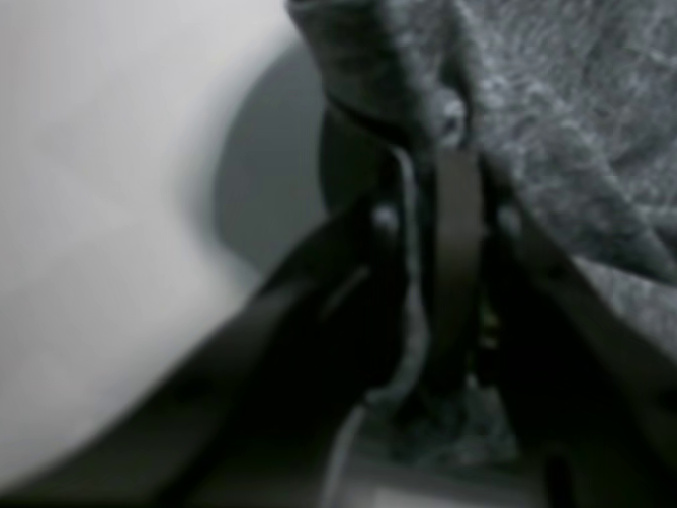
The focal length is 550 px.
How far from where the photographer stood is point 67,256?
0.140 m

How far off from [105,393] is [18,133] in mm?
64

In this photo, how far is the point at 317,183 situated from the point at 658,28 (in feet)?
0.345

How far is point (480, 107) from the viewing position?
0.367 ft

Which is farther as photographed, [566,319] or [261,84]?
[261,84]

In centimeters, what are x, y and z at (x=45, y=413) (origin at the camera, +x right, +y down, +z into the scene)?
(-6.6, 3.6, 14.1)

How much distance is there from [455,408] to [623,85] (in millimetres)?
100

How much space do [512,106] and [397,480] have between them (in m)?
0.098

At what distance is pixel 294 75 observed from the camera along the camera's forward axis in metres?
0.144

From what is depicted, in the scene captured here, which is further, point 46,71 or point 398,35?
point 46,71

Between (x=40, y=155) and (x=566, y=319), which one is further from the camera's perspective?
(x=40, y=155)

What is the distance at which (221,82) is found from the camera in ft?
0.467

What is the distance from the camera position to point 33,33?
139mm

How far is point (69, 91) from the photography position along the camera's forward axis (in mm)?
140

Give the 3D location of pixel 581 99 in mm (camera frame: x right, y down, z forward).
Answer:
(65, -42, 138)

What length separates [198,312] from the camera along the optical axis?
143mm

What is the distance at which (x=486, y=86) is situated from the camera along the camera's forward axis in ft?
0.373
